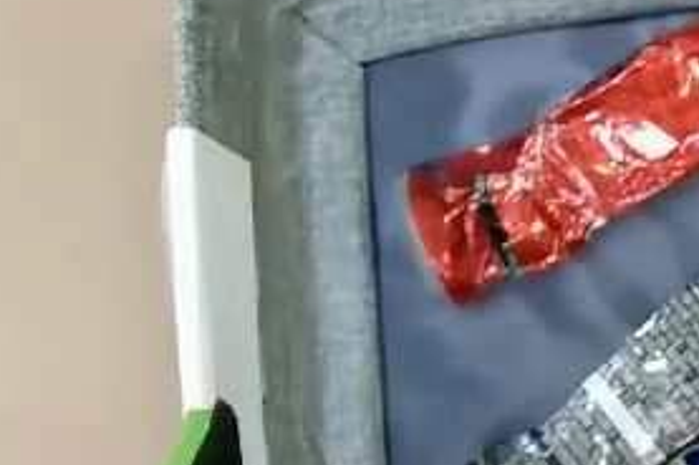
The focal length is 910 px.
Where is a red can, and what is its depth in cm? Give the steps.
Position in the image: (586, 157)
Endpoints: (561, 104), (619, 217)
Size in pixels = √((619 - 561)² + (217 - 104)²) = 127 px
Physical size ≈ 4.3 cm
Depth = focal length · physical size / size in pixels = 910 · 4.3 / 127 = 30.8 cm
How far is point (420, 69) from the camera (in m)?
0.343
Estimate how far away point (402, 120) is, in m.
0.342
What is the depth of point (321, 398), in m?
0.305
